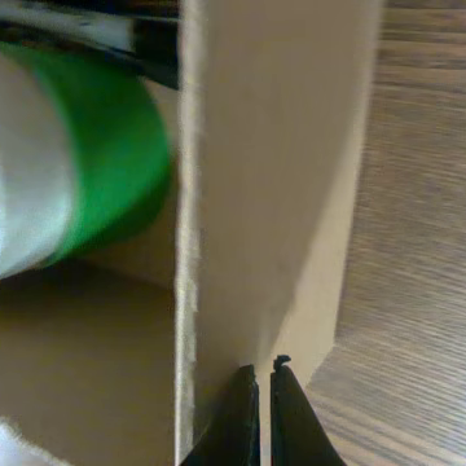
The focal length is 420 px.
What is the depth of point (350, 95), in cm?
13.7
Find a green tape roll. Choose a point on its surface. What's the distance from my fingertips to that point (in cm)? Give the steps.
Where the fingertips would meet: pixel (265, 385), depth ≈ 9.5 cm
Green tape roll: pixel (99, 96), depth ≈ 16.2 cm
Forward = object depth - fingertip depth = 16.2 - 9.5 = 6.7 cm
Right of the fingertips ≈ -6.5 cm
Down from the fingertips ≈ -8.7 cm
Distance = sqrt(forward^2 + right^2 + down^2) = sqrt(6.7^2 + (-6.5)^2 + (-8.7)^2) = 12.8 cm
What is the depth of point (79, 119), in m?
0.15
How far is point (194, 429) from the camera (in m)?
0.09
